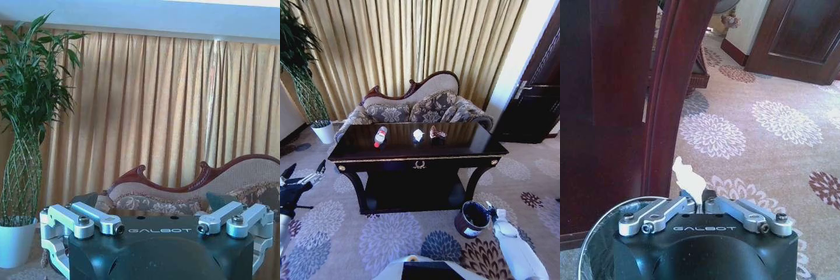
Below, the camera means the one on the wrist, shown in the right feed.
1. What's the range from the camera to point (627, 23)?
63.8cm
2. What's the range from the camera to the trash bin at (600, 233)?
37.9cm
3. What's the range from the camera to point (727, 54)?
205.7cm
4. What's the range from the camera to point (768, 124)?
127.8cm
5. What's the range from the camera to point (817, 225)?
82.5cm
